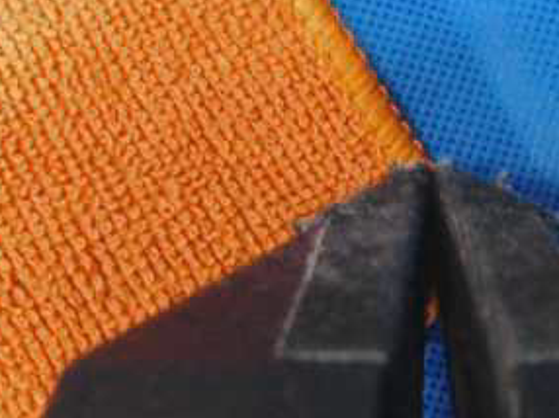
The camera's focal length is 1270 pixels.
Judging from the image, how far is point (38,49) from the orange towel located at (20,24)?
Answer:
approximately 0.4 centimeters
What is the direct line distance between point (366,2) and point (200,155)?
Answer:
approximately 2.6 centimeters
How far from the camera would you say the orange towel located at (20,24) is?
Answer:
approximately 15.3 centimeters
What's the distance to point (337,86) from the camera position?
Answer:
approximately 15.7 centimeters
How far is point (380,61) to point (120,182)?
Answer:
approximately 3.4 centimeters
